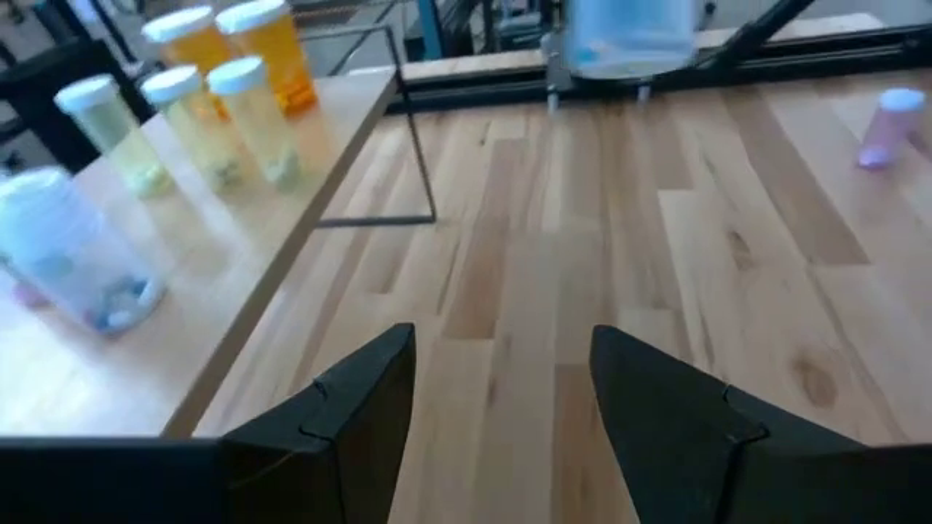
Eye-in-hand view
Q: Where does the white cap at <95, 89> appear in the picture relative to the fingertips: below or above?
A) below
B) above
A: B) above
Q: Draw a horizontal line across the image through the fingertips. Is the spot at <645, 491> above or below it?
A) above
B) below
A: B) below
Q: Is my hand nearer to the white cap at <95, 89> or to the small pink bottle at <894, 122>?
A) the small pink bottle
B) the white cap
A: B) the white cap
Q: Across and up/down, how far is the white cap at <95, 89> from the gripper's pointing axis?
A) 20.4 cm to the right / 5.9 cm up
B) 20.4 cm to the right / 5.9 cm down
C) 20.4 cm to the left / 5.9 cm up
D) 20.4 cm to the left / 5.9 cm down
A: C) 20.4 cm to the left / 5.9 cm up
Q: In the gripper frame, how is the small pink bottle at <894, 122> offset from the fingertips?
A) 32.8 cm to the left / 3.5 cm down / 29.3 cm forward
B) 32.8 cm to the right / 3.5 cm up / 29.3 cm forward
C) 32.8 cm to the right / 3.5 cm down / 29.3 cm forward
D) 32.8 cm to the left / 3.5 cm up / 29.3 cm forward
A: B) 32.8 cm to the right / 3.5 cm up / 29.3 cm forward
